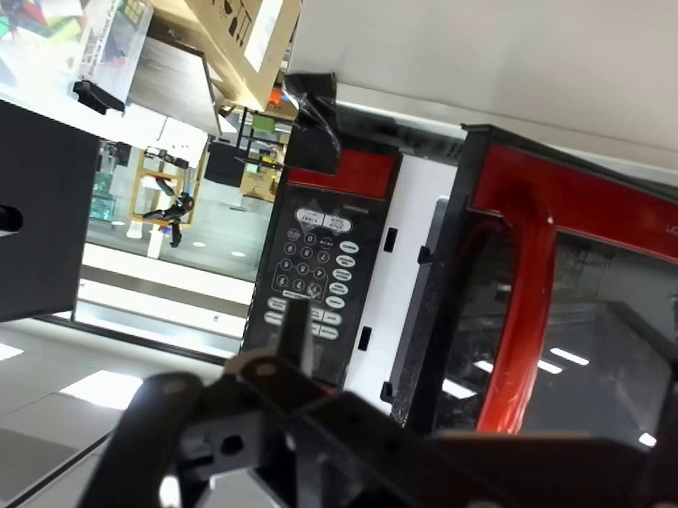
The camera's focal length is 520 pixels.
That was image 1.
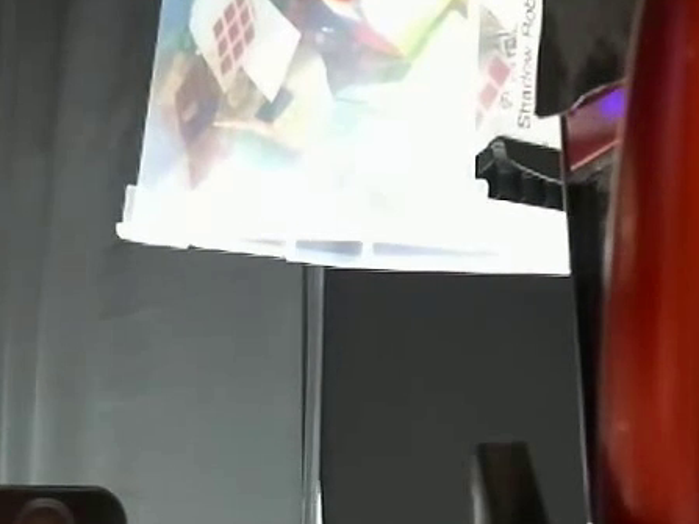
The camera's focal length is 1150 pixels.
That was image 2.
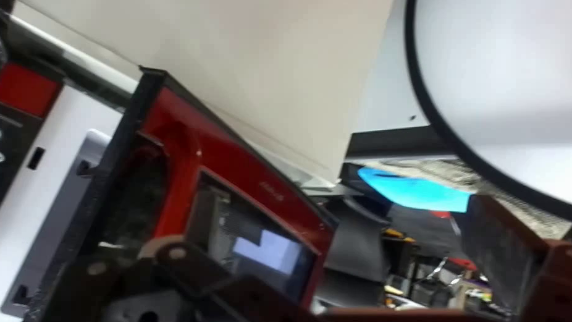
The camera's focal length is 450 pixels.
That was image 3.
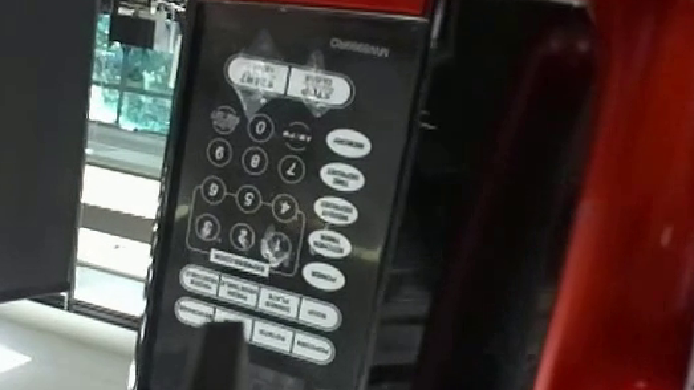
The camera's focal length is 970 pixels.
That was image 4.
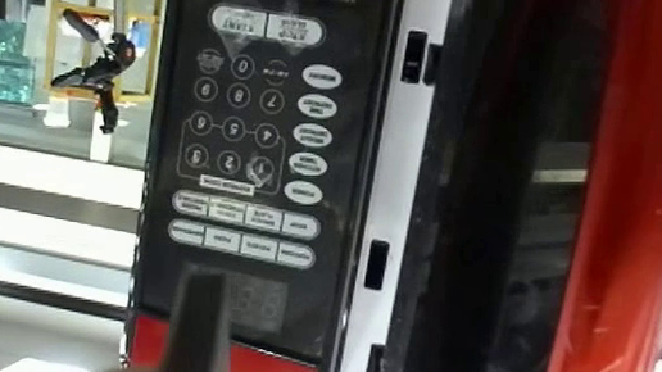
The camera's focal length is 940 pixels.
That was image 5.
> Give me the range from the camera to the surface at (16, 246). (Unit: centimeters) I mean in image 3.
41.4 centimeters
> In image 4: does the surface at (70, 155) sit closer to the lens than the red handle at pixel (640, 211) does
no
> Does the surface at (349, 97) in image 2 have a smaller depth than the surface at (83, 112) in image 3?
no
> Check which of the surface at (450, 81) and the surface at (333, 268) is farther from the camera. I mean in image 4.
the surface at (333, 268)
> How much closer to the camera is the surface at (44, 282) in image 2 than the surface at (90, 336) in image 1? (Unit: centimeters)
219.2 centimeters
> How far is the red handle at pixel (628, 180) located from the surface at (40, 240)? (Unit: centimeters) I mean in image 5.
452.5 centimeters
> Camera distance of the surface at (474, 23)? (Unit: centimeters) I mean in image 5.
24.1 centimeters
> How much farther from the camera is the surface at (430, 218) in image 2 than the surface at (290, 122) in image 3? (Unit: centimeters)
22.1 centimeters
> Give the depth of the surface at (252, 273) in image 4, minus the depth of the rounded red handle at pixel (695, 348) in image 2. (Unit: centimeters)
24.2 centimeters
